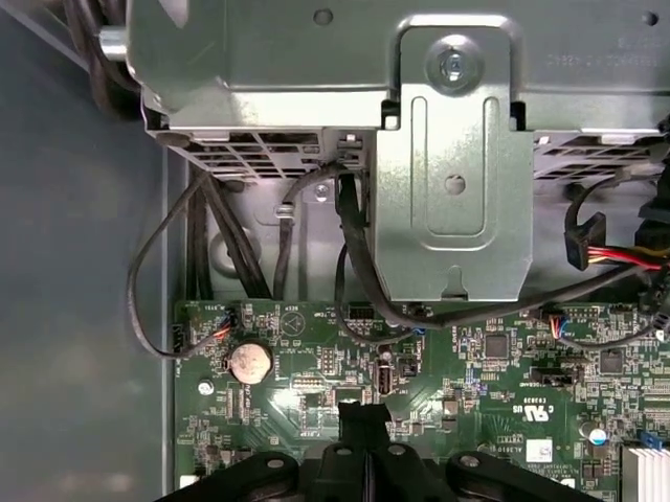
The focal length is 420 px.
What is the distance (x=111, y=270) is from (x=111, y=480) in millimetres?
81

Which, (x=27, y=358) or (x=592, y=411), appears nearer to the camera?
(x=27, y=358)

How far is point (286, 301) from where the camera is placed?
0.209 metres

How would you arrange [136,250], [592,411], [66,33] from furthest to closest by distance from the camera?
[592,411] > [136,250] > [66,33]

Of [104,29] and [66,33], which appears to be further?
[66,33]

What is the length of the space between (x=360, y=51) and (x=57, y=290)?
0.389 ft

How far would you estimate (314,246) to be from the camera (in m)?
0.223

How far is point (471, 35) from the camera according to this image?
0.125 meters

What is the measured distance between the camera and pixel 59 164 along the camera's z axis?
127 mm

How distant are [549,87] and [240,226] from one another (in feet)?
0.495

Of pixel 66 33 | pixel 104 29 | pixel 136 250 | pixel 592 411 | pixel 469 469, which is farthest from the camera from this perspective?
pixel 592 411

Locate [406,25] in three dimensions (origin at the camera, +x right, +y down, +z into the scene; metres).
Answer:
(0.022, -0.071, 0.126)

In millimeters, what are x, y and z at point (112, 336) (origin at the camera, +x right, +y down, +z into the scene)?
(-85, 31, 158)

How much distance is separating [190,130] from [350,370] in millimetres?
136

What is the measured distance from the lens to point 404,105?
0.126 metres

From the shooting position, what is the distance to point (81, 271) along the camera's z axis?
13.8 centimetres

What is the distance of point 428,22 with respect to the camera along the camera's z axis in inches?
4.94

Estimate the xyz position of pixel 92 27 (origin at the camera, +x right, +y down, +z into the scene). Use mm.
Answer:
(-65, -61, 109)

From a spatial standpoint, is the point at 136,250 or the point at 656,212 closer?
the point at 656,212

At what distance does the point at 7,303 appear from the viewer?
10.7 centimetres

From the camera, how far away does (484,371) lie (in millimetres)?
207

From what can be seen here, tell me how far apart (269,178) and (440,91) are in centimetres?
10.9
